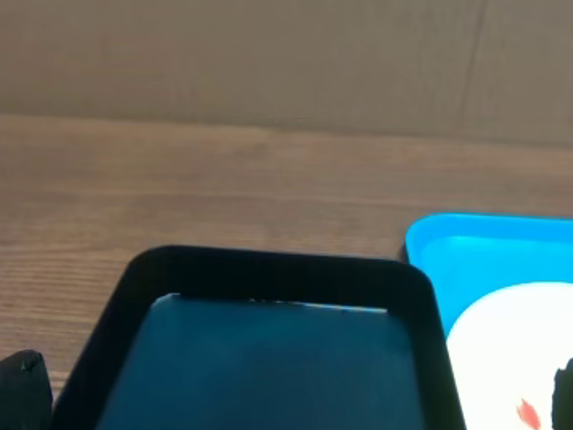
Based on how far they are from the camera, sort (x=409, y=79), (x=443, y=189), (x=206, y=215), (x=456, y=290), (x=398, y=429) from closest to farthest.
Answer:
(x=398, y=429) → (x=456, y=290) → (x=206, y=215) → (x=443, y=189) → (x=409, y=79)

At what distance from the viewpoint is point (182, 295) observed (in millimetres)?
349

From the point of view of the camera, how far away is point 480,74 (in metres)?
0.572

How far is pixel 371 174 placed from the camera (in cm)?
52.3

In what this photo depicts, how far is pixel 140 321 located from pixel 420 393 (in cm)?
17.2

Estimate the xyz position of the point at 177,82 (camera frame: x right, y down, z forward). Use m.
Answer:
(-0.126, -0.154, 0.609)

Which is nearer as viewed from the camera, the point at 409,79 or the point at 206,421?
the point at 206,421

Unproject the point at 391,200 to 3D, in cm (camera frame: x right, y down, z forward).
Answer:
(9.8, -1.4, 48.0)

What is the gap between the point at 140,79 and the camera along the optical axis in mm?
611

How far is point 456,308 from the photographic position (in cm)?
35.5

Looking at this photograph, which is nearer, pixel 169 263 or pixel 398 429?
pixel 398 429

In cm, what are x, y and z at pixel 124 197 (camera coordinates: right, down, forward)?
(-14.4, -1.6, 47.2)

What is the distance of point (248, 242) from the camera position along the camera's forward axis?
419 mm

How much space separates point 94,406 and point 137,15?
0.444 metres

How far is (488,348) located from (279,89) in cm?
39.3

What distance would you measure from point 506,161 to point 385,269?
30.4 cm

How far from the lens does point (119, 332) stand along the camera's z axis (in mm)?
303

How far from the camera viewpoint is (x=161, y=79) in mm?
609

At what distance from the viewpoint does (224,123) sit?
2.064ft

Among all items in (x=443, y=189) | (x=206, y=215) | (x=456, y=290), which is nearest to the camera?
(x=456, y=290)

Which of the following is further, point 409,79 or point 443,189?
point 409,79

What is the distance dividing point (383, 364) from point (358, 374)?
0.057 feet

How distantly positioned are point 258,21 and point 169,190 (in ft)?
0.718
